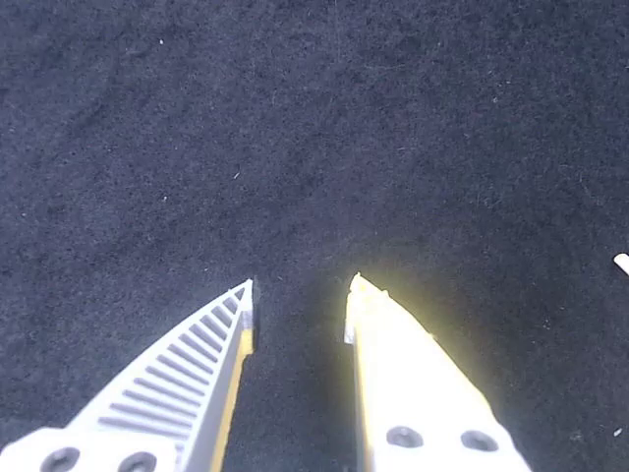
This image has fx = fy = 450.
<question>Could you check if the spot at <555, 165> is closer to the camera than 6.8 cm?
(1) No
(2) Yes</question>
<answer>(1) No</answer>
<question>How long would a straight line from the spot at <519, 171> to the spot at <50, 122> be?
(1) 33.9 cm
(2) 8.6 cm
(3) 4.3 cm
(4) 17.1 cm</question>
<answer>(4) 17.1 cm</answer>
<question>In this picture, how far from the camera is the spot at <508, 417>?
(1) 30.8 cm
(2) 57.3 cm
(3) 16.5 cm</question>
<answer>(3) 16.5 cm</answer>
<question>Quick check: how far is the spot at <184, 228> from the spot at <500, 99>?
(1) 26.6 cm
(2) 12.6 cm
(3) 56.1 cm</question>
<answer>(2) 12.6 cm</answer>
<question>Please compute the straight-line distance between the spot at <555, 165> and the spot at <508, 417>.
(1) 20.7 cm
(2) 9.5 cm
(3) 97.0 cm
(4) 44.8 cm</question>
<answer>(2) 9.5 cm</answer>
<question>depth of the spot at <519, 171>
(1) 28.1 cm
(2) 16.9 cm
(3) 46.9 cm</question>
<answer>(2) 16.9 cm</answer>
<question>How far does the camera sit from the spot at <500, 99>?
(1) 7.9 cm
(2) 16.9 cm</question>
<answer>(2) 16.9 cm</answer>
